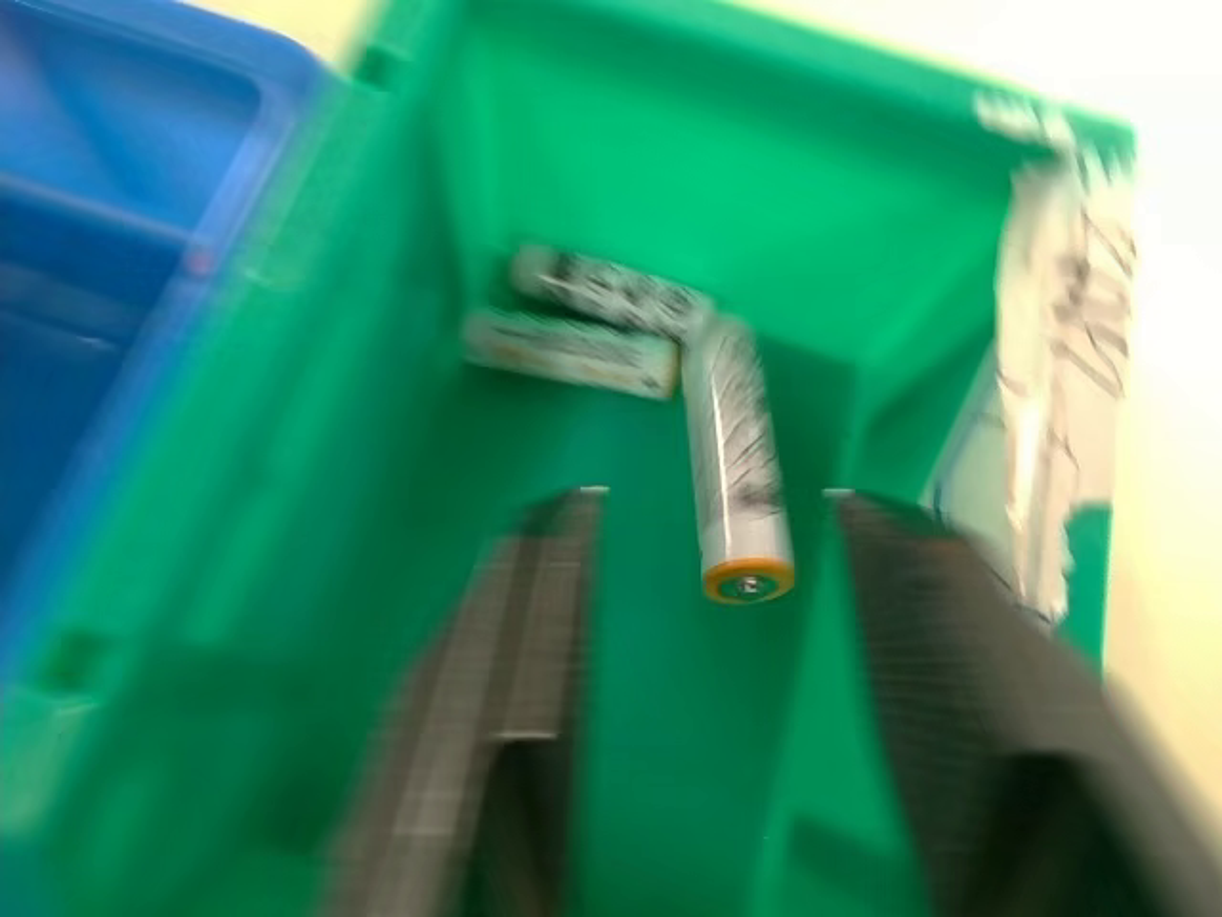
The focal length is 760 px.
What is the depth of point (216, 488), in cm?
10.4
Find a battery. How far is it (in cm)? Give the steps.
Pixel: (736, 469)
Opposite edges: (693, 464), (776, 456)
Apparent span = √((776 - 693)² + (464 - 456)²) = 83 px
True span ≈ 1.9 cm
Distance = focal length × true span / apparent span = 760 × 1.9 / 83 = 17.4 cm
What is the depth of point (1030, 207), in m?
0.13
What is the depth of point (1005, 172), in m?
0.13
